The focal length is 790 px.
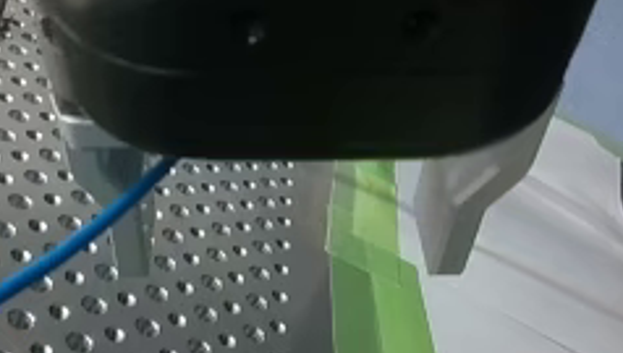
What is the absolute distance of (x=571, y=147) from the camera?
0.780 meters

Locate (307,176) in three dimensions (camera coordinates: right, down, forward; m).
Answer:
(-0.002, 0.000, 0.431)

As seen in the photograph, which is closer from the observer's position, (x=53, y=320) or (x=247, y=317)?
(x=53, y=320)

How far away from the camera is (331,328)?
32.5 cm

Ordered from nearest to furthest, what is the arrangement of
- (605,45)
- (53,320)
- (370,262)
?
(53,320)
(370,262)
(605,45)

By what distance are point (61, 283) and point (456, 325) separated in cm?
19.5

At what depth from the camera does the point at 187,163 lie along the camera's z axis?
378 millimetres

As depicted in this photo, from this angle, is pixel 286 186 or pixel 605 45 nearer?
pixel 286 186

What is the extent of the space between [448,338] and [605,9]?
80.8 cm

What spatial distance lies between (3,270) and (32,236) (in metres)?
0.024

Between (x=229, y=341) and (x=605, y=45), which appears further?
(x=605, y=45)

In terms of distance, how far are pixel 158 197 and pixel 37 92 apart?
82 mm

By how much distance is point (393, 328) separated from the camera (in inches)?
13.72

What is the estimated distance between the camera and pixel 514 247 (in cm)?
50.7

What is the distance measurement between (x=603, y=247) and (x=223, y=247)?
0.382 m

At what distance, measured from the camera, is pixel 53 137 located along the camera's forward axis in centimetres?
34.2

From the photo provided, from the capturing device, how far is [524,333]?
1.346ft

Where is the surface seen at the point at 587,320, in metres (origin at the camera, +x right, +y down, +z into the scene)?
(0.156, 0.082, 0.467)

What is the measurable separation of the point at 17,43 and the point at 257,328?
20.3 cm

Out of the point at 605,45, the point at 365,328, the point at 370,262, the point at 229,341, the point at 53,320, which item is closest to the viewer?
the point at 53,320

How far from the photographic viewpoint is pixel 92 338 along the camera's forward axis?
0.253 m

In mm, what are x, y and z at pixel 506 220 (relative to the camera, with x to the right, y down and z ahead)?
(128, 30, 541)

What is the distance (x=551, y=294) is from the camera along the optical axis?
0.472m
